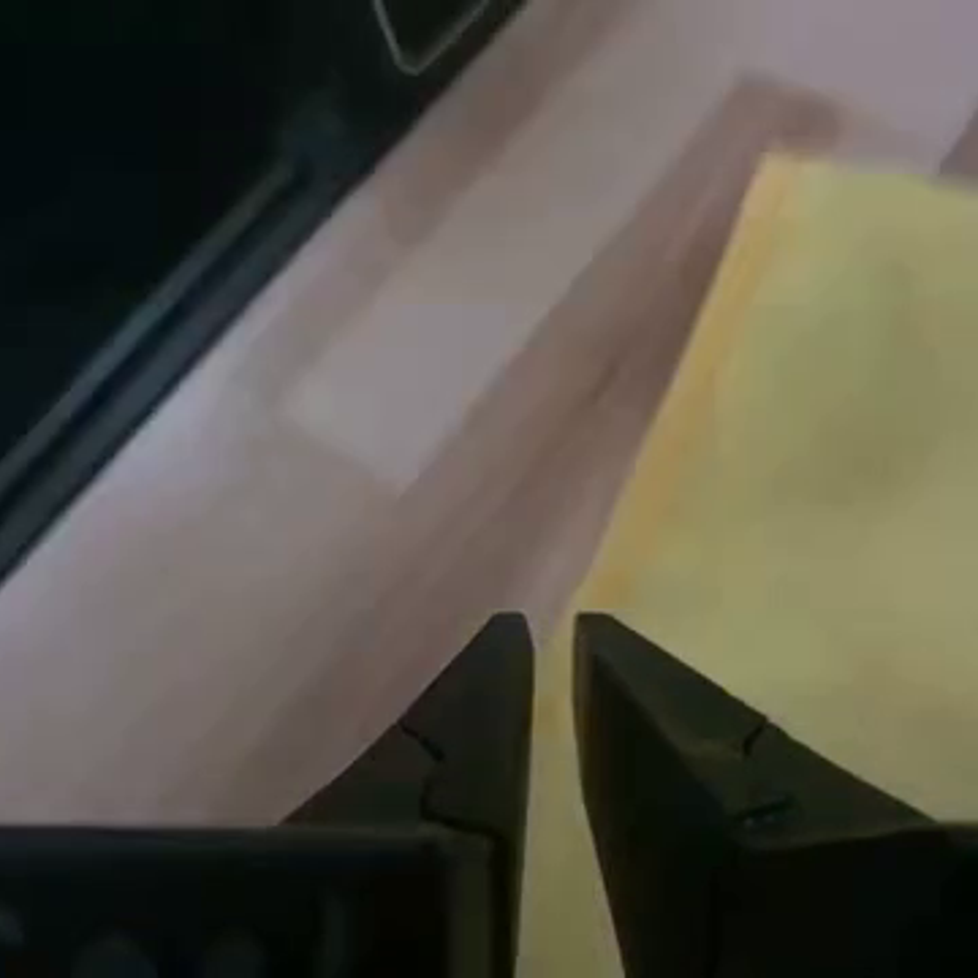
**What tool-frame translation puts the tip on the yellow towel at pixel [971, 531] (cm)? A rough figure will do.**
right: 6, up: 1, forward: 2

